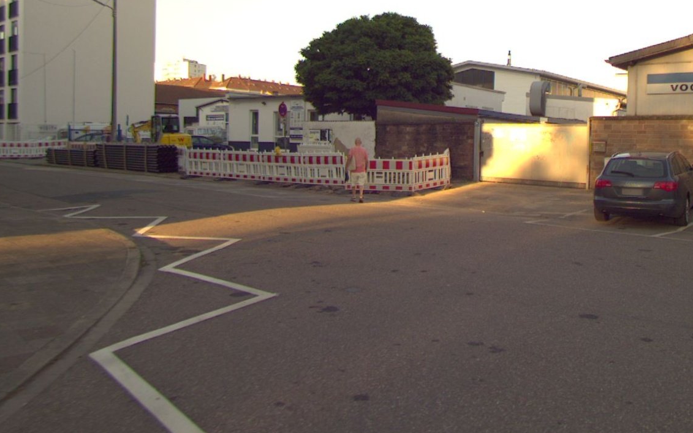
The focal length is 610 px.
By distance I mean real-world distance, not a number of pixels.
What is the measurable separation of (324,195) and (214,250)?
8857 millimetres

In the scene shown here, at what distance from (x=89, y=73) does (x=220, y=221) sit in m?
52.8

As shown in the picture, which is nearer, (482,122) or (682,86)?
(682,86)

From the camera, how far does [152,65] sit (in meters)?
62.1

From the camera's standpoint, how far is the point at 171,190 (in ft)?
55.7

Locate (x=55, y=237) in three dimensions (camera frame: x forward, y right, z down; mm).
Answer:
(9131, -4104, 257)

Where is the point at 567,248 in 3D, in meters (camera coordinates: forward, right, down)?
(8.51, 3.16, 0.44)

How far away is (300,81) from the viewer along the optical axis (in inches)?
1125

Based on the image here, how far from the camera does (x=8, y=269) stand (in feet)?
22.8

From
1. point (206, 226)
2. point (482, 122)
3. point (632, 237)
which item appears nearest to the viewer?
point (632, 237)

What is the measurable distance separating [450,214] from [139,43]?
182 feet

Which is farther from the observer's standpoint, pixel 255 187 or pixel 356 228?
pixel 255 187

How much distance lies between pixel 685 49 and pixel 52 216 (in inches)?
647

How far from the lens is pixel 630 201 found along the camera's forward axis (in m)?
11.5

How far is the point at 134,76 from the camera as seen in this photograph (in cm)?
6095

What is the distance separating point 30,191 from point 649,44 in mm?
17616

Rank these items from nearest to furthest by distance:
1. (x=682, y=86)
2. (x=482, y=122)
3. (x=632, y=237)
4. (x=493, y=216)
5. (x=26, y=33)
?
1. (x=632, y=237)
2. (x=493, y=216)
3. (x=682, y=86)
4. (x=482, y=122)
5. (x=26, y=33)

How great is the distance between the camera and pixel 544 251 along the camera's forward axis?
27.2 feet

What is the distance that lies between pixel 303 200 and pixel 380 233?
539cm

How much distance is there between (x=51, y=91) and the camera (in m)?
55.7

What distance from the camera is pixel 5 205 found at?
1342 centimetres

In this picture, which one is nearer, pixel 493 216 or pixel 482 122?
pixel 493 216

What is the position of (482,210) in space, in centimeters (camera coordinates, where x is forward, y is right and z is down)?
(1409, 320, -12)
